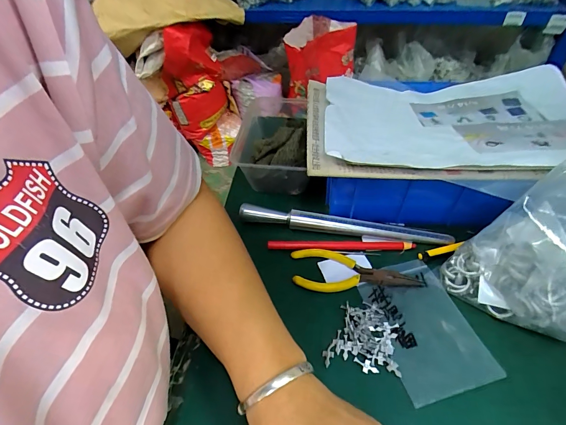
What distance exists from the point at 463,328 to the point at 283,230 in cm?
20.4

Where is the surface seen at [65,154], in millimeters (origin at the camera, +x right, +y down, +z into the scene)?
(-105, -28, 151)

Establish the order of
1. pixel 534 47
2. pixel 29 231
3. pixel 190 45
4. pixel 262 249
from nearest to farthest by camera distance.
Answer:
pixel 29 231 < pixel 262 249 < pixel 534 47 < pixel 190 45

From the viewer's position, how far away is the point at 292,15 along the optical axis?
84.09 inches

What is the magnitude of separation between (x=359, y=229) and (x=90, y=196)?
271 mm

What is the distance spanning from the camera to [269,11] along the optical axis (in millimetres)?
2324

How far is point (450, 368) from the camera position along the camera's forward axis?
0.869 feet

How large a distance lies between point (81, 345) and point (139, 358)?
0.040 metres

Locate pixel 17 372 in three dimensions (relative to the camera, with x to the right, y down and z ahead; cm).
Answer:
(-11.8, 7.1, 14.0)

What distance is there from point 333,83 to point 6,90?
1.171 feet

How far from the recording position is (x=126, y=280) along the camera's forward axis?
0.193 metres

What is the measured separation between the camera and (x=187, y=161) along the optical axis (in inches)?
10.37

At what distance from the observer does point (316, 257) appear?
1.140 feet

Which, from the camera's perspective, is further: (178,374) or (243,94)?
(243,94)

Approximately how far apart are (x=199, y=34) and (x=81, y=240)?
2.020m

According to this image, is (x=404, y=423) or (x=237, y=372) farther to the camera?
(x=404, y=423)

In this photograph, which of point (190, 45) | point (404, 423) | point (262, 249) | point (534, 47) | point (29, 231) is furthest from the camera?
point (190, 45)

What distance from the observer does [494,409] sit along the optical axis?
24.5 centimetres

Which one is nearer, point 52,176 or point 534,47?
point 52,176

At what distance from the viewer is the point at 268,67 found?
92.13 inches

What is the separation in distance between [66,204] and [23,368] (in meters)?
0.076

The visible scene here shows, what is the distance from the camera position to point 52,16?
14.4 centimetres

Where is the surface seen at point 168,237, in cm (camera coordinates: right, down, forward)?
(-9.3, 2.0, 25.5)
